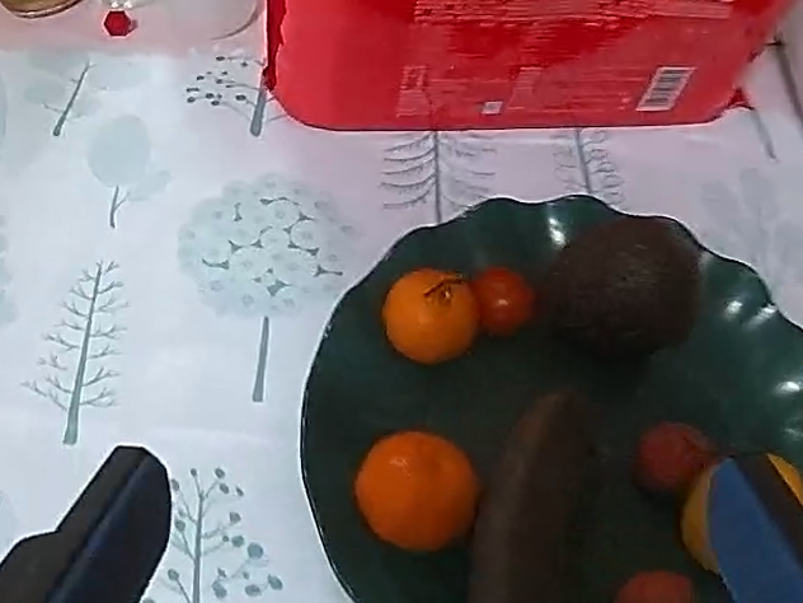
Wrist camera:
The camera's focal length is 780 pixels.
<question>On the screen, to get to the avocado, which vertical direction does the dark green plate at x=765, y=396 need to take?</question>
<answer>up</answer>
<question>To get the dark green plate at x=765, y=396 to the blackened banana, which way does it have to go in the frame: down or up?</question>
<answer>down</answer>
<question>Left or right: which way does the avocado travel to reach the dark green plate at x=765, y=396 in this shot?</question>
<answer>right</answer>
